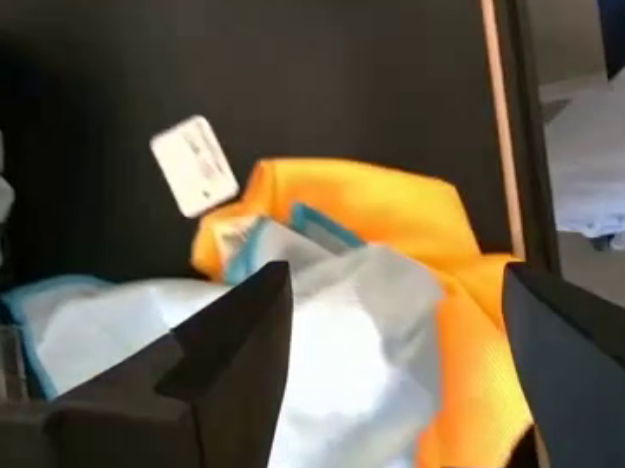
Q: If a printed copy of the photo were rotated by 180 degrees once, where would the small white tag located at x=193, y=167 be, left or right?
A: Right.
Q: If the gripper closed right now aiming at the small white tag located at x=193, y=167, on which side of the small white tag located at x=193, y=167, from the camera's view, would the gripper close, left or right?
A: Right.
